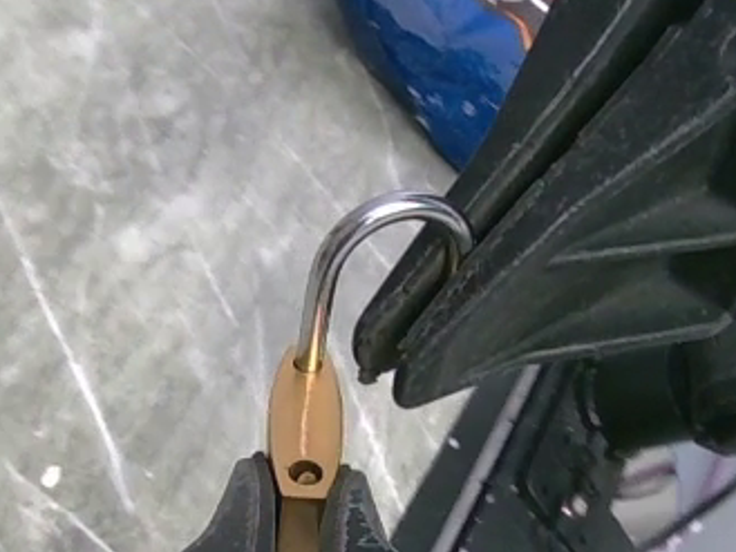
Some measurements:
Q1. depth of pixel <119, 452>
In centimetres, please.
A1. 31.7 centimetres.

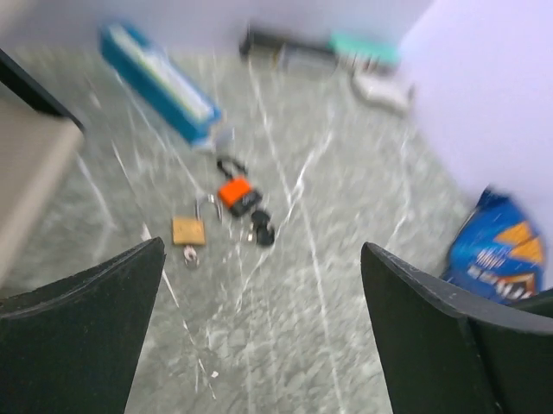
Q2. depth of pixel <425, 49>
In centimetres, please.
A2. 71.7 centimetres.

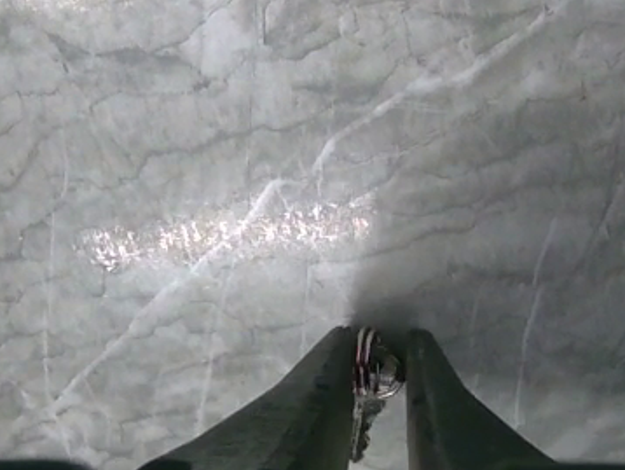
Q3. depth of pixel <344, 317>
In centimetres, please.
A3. 15.1 centimetres.

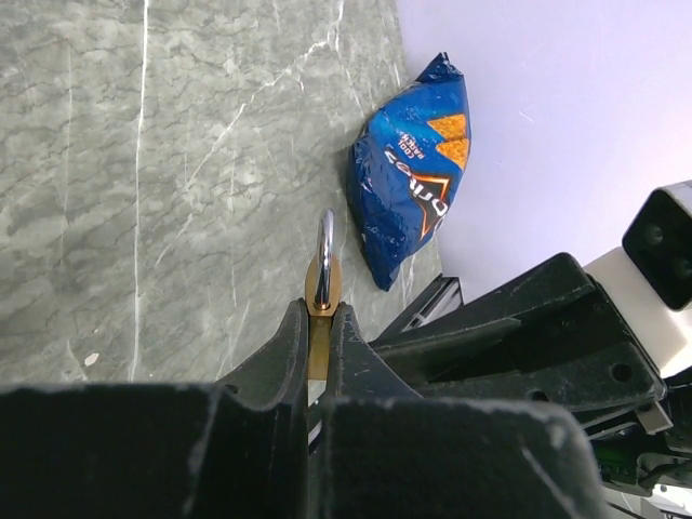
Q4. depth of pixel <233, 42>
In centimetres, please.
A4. 32.8 centimetres.

